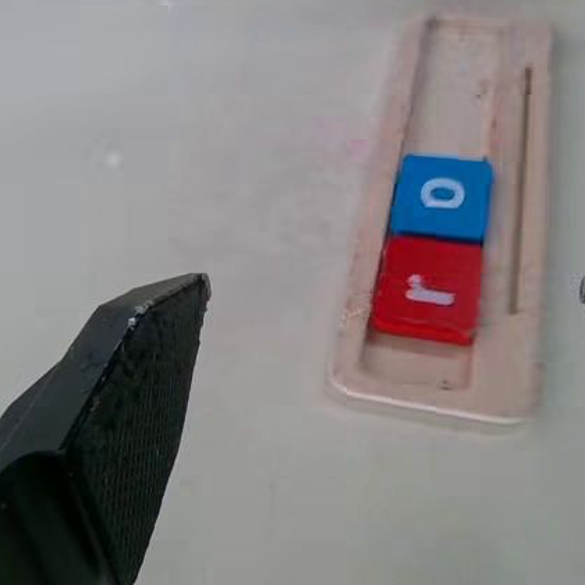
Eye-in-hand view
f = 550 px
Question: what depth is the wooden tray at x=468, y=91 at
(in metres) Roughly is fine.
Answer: Approximately 0.21 metres.

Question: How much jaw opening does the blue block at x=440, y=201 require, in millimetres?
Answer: About 31 millimetres, judging by the image.

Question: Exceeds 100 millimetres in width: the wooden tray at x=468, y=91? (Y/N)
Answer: N

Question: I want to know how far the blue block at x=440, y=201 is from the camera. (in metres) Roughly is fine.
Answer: I'd say 0.18 metres.

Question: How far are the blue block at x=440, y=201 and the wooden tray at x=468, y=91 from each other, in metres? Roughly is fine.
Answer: roughly 0.06 metres

